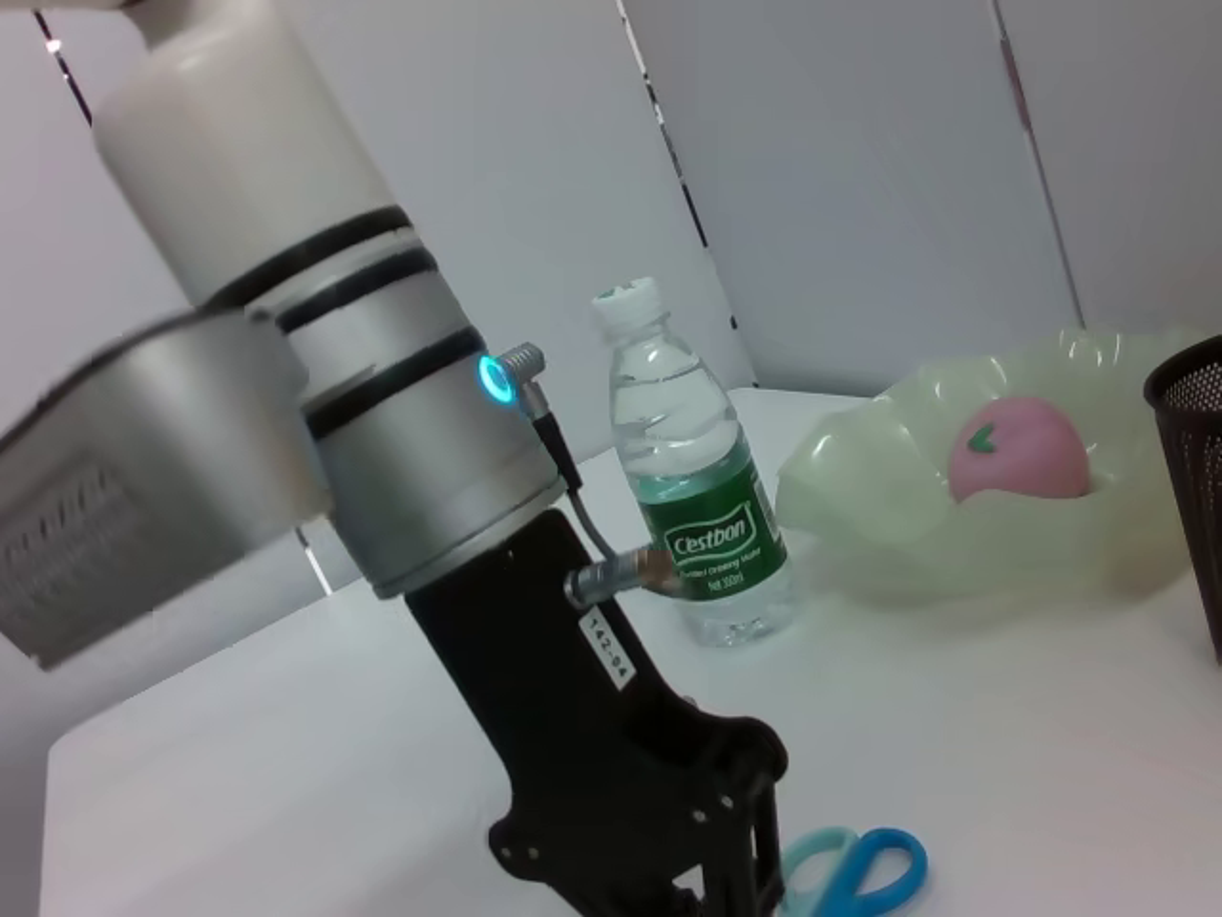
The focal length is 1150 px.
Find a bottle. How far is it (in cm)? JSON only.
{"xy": [680, 444], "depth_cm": 52.5}
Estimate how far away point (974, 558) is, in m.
0.497
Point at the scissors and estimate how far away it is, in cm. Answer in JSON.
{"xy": [850, 851], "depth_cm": 38.0}
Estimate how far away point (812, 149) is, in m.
0.785
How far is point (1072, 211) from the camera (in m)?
0.605
